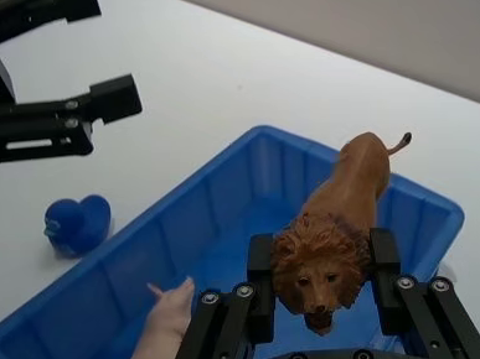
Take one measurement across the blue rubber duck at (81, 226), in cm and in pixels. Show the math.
Real size ~ 4.7 cm
Edges: (45, 226), (109, 226)
Size in the image = 109 - 45 = 64 px
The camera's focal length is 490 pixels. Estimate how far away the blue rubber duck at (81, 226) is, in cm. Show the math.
Distance = focal length * real size / size in the image = 490 * 4.7 / 64 = 36.0 cm
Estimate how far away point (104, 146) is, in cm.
49.7
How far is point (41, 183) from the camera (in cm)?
45.3
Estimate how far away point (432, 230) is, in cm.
34.0
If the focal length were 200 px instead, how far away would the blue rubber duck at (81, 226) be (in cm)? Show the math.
Distance = focal length * real size / size in the image = 200 * 4.7 / 64 = 14.7 cm
